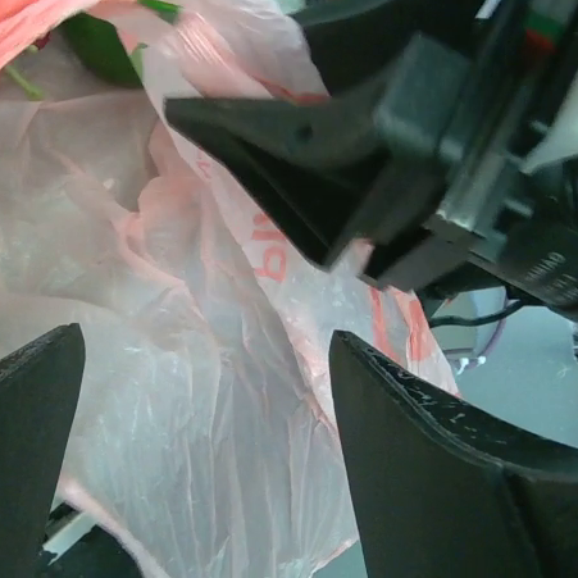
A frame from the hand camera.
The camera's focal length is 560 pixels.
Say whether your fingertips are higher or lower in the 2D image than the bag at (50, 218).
The fingertips are lower in the 2D image.
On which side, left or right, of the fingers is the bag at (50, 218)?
Left!
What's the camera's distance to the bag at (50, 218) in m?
Its depth is about 0.290 m.
